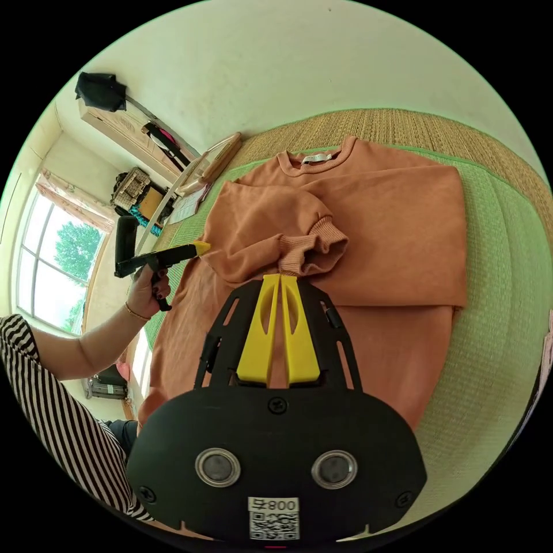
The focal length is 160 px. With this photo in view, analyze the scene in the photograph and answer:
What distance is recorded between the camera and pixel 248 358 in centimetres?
6.5

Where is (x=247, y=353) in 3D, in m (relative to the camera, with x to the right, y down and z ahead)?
(-0.014, 0.033, 0.067)

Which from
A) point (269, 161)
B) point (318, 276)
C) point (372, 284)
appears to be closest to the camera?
point (372, 284)

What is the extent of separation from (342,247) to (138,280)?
32.1cm

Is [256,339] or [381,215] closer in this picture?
[256,339]

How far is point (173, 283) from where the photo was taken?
45.7cm

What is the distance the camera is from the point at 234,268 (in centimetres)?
23.8

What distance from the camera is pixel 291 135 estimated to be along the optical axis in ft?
1.358

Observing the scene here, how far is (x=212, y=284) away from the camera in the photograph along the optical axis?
1.095ft

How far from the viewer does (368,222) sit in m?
0.188

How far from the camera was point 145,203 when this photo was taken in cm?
155.7

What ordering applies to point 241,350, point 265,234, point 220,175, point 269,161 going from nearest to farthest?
point 241,350
point 265,234
point 269,161
point 220,175

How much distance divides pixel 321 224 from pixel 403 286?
127 mm

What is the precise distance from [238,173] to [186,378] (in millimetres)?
629

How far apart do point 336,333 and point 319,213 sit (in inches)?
6.96

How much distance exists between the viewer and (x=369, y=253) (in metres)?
0.175

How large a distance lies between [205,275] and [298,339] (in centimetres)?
34.1

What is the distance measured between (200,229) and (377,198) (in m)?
0.499

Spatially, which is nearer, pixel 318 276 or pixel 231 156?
pixel 318 276

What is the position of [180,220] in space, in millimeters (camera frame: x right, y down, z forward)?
(-457, -271, 635)

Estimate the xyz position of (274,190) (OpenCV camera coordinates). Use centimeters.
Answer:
(-0.9, -16.1, 26.7)

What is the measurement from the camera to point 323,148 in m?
0.311

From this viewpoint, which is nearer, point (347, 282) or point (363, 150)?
point (347, 282)
